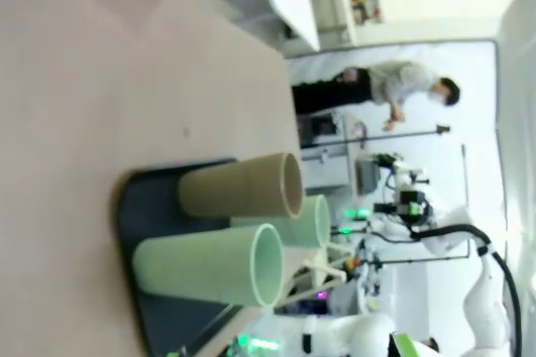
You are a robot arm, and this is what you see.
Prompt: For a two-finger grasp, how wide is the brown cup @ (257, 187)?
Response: 6.8 centimeters

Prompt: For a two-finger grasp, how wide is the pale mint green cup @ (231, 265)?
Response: 7.1 centimeters

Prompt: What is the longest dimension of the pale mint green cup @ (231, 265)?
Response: 17.4 centimeters

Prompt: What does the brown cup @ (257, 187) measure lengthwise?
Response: 16.9 centimeters

